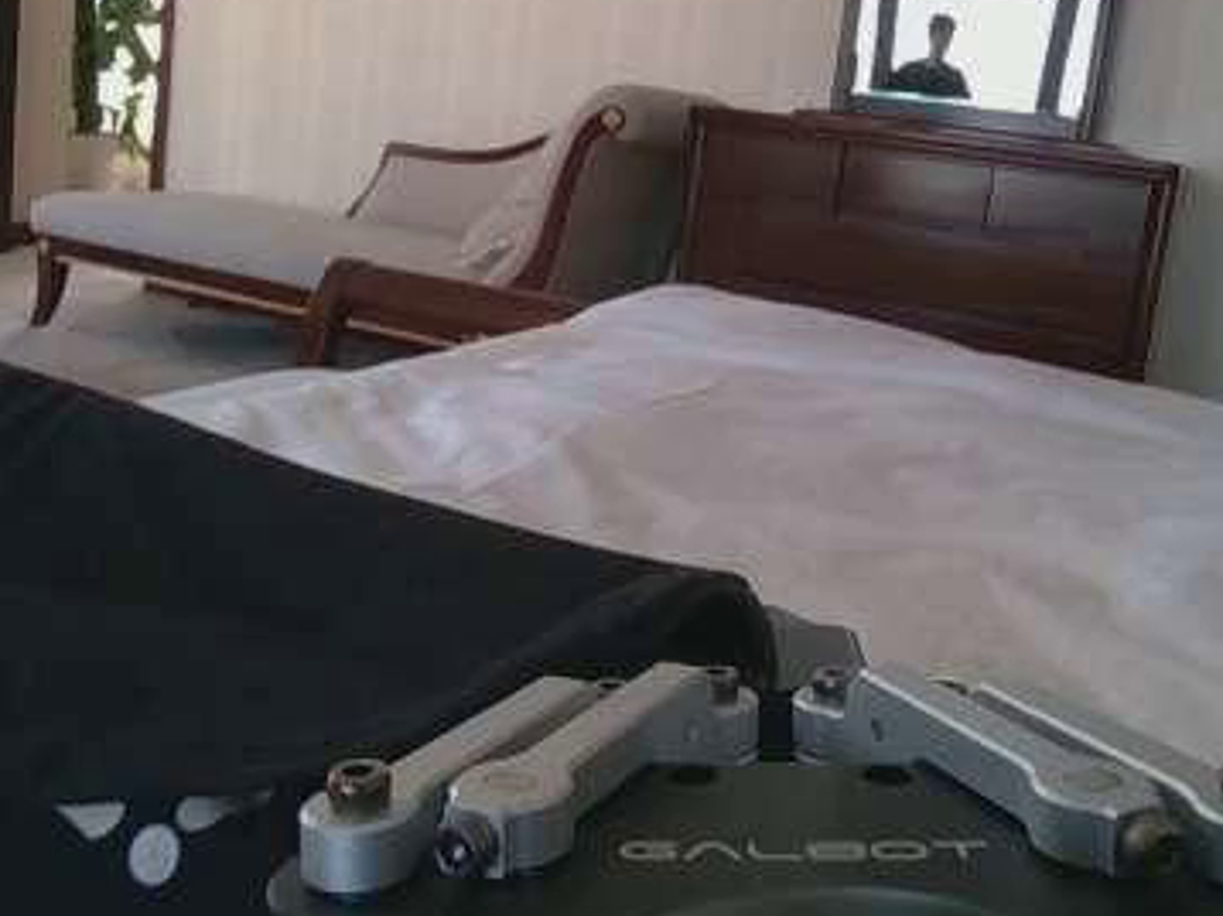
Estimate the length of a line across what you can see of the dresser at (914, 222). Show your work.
True span ≈ 114.3 cm
Endpoints: (688, 177), (1161, 272)
Apparent span = sqrt((1161 - 688)^2 + (272 - 177)^2) = 482 px
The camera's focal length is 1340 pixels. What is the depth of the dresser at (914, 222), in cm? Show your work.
Depth = focal length * true span / apparent span = 1340 * 114.3 / 482 = 317.8 cm
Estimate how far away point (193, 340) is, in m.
3.961
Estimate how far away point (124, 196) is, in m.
3.881
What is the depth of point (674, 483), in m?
0.901
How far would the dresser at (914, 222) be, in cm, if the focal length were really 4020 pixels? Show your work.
Depth = focal length * true span / apparent span = 4020 * 114.3 / 482 = 953.3 cm
